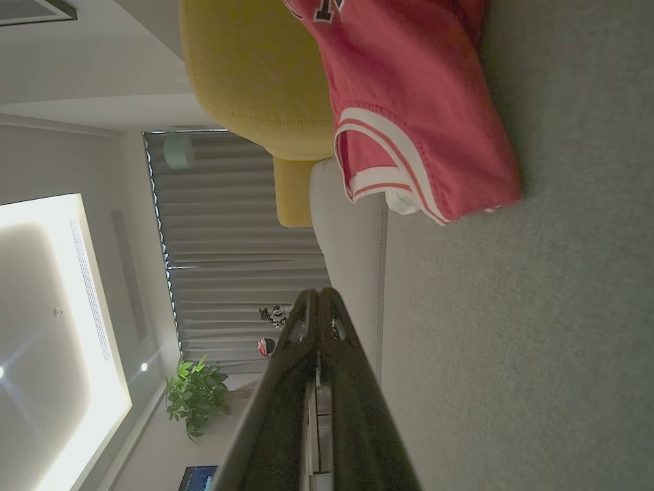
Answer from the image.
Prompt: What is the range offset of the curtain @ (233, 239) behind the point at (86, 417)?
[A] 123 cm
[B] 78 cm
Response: A

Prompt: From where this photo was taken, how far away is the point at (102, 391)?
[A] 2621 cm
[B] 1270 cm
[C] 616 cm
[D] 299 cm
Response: D

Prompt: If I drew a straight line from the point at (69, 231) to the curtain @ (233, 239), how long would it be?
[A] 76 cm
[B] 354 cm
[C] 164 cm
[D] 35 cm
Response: C

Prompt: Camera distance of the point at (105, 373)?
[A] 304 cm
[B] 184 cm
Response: A

